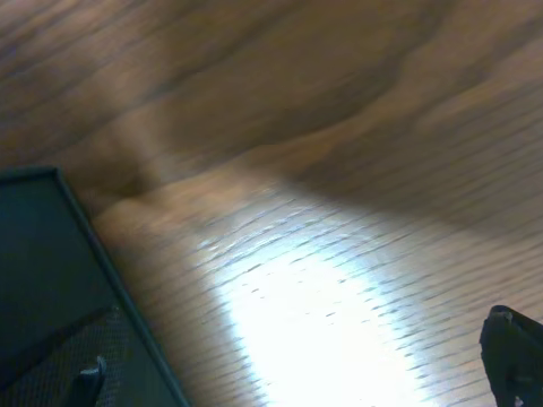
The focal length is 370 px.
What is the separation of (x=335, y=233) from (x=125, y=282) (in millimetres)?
82

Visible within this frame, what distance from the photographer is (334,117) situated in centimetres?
11.9

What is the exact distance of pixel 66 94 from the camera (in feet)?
0.43

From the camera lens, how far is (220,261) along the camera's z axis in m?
0.14

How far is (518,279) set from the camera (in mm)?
121

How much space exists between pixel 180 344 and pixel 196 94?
0.310 ft

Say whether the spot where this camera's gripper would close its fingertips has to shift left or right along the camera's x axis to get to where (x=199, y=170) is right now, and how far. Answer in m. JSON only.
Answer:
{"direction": "left", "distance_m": 0.032}

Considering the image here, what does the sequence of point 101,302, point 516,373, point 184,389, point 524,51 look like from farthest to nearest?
point 184,389, point 101,302, point 524,51, point 516,373

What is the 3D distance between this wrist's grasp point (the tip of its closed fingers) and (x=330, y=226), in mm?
44

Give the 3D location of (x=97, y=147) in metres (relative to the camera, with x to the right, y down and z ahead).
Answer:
(-0.061, -0.020, 0.134)

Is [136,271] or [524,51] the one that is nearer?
[524,51]

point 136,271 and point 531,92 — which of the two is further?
point 136,271

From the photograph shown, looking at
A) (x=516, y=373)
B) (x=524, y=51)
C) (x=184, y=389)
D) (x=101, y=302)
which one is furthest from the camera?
(x=184, y=389)

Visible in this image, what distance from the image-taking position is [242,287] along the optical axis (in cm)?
13.7

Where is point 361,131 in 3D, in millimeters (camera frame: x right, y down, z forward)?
(30, -24, 119)

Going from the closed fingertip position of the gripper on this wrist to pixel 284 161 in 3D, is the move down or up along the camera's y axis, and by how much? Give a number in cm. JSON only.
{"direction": "up", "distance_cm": 4.9}

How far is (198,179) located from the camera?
131 mm

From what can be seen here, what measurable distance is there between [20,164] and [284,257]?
0.332 ft

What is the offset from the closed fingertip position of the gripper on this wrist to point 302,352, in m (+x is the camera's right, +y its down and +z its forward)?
(0.004, 0.022, 0.045)

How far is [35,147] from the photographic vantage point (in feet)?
0.45

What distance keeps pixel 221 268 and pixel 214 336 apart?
0.03 meters

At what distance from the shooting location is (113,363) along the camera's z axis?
0.307ft

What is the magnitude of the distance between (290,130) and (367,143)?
0.03m

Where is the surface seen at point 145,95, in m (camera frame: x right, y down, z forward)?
(-0.042, -0.037, 0.128)

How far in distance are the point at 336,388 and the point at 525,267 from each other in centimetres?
8.3

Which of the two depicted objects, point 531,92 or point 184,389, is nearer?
point 531,92

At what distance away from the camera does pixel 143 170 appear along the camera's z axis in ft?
0.44
